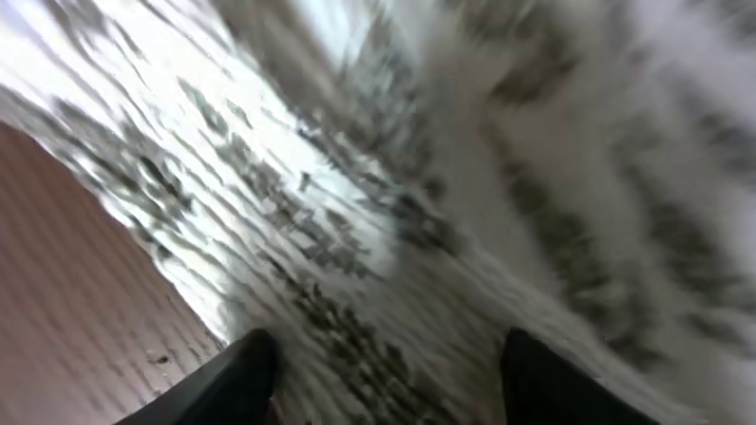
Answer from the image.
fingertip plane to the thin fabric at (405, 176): 2.8 cm.
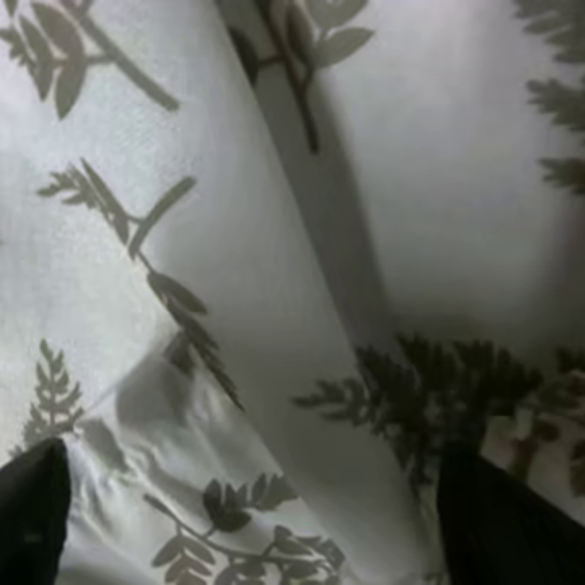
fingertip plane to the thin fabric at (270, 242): 1.4 cm.
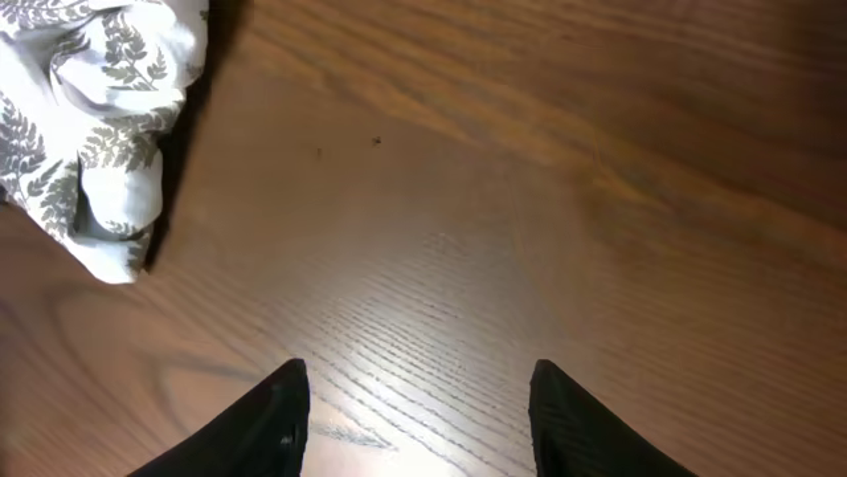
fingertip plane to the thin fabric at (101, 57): 21.4 cm.
